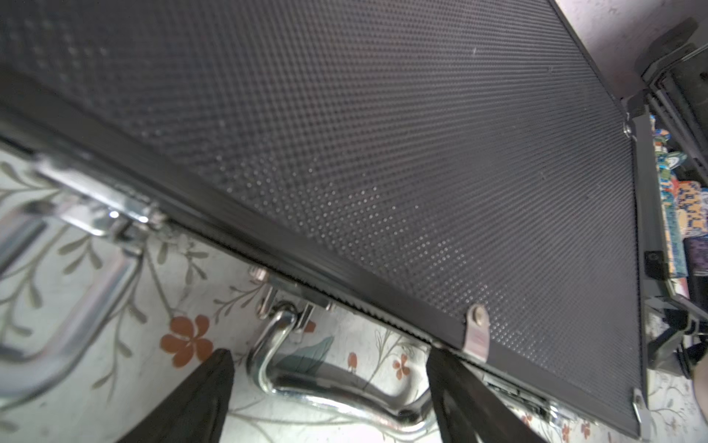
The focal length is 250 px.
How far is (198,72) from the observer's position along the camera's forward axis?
6.0 centimetres

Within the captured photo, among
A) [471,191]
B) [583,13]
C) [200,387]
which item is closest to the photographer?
[200,387]

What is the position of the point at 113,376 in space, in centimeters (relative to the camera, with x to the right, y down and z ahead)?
(-7.4, 4.9, 8.2)

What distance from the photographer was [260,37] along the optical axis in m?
0.07

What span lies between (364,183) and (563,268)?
0.375 feet

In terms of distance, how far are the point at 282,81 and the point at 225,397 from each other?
0.10 m

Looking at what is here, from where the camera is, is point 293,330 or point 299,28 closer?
point 299,28

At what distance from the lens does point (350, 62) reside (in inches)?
3.26

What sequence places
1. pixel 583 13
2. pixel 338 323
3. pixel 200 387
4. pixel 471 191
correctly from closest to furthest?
1. pixel 200 387
2. pixel 471 191
3. pixel 338 323
4. pixel 583 13

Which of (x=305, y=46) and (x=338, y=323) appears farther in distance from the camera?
(x=338, y=323)

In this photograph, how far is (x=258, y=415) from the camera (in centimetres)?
9.9

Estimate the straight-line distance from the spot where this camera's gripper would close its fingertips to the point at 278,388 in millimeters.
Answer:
30

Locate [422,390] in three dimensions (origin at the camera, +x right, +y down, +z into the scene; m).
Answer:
(0.047, 0.087, 0.135)

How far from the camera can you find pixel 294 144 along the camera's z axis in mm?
68

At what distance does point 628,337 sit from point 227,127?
0.707 ft

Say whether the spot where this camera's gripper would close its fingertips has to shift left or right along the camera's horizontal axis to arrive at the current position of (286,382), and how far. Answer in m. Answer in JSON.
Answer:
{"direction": "left", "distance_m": 0.021}

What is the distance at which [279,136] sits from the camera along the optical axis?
0.219 feet

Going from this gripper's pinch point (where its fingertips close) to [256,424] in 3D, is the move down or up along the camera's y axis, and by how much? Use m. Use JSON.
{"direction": "down", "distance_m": 0.026}

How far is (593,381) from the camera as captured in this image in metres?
0.11

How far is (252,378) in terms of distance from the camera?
10.0 centimetres

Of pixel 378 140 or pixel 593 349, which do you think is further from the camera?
pixel 593 349

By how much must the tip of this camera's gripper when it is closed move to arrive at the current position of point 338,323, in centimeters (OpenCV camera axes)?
(0.1, -0.4, 2.4)

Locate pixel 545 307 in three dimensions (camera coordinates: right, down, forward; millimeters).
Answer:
(90, 35, 106)

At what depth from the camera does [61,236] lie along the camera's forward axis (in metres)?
0.08

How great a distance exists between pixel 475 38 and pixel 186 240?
0.524 feet

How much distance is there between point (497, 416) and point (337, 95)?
0.302 feet

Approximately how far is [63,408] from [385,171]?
12.2 cm
